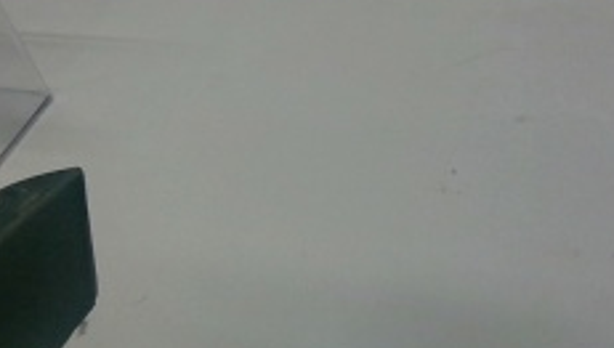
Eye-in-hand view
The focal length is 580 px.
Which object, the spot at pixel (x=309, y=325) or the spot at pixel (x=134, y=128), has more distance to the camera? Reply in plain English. The spot at pixel (x=134, y=128) is the farther one.
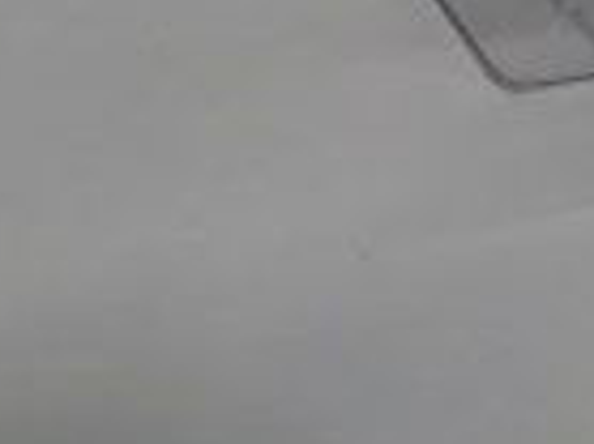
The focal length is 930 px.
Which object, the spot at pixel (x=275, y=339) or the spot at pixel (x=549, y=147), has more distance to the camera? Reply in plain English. The spot at pixel (x=549, y=147) is the farther one.
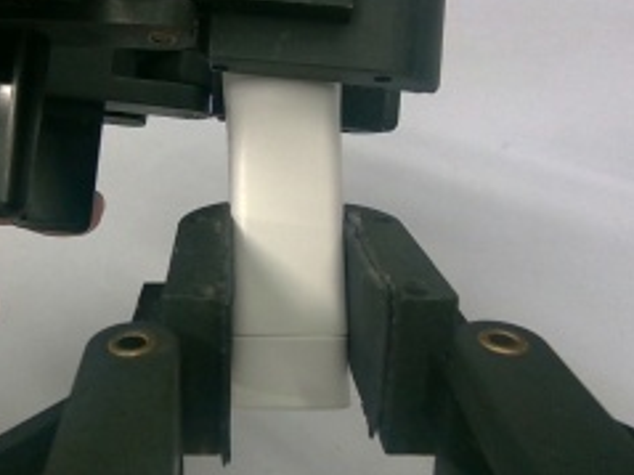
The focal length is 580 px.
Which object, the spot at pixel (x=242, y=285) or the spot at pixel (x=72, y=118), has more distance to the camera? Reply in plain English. The spot at pixel (x=72, y=118) is the farther one.
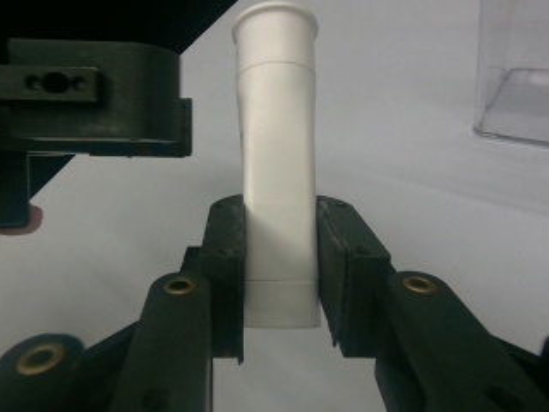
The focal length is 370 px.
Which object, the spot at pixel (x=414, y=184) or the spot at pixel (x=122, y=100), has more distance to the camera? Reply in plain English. The spot at pixel (x=414, y=184) is the farther one.
